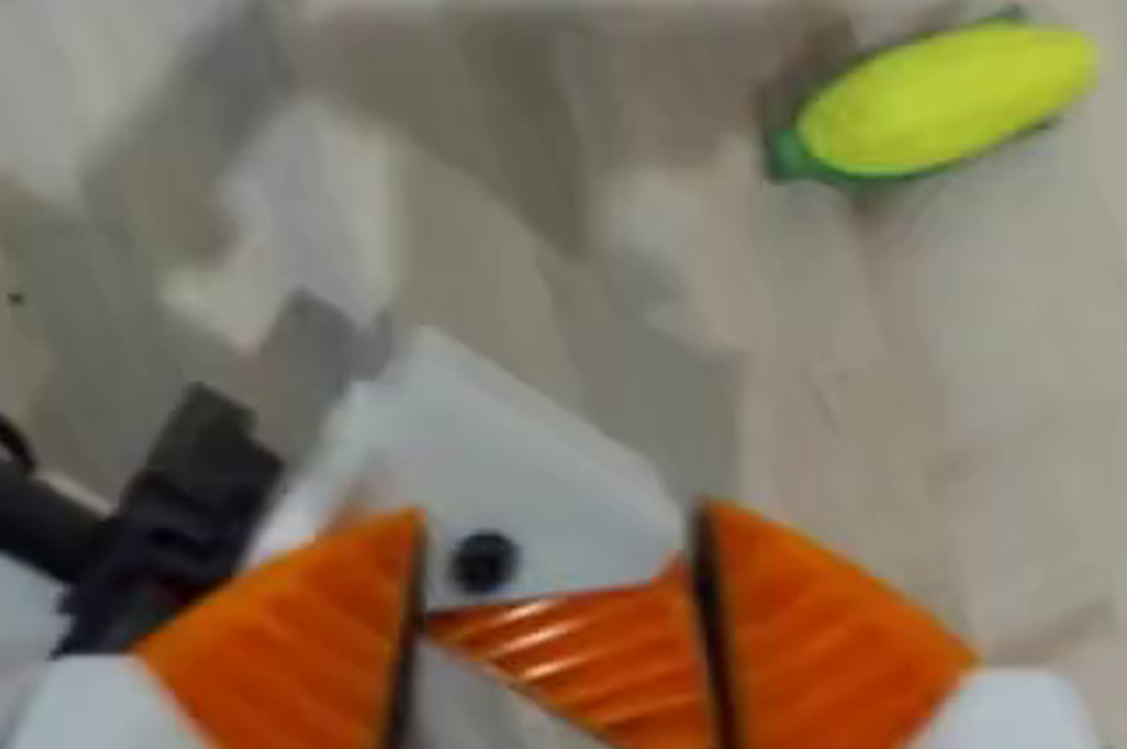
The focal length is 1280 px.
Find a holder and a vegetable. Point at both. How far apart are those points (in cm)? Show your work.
Holder: at (460, 474), depth ≈ 19.5 cm
Vegetable: at (932, 96), depth ≈ 33.5 cm
Difference in the image plane ≈ 15.4 cm
Depth difference = 33.5 − 19.5 = 14.0 cm
Distance = √(difference in the image plane² + depth difference²) = √(15.4² + 14.0²) = 20.8 cm
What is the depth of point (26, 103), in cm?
35.0
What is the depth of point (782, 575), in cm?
16.3
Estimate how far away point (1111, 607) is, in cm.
41.5
